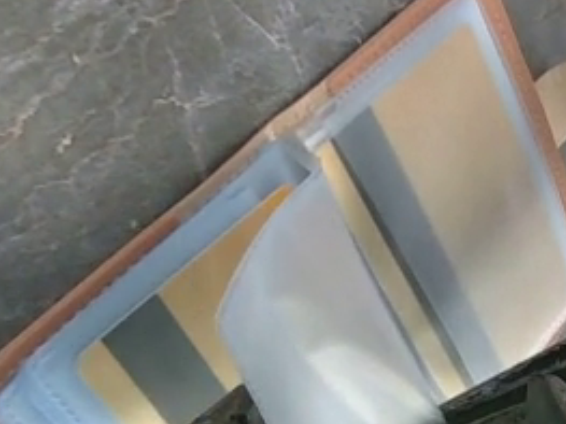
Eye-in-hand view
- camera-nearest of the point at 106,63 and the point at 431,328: the point at 106,63
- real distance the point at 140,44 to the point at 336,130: 46 millimetres
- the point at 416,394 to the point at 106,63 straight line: 90 millimetres
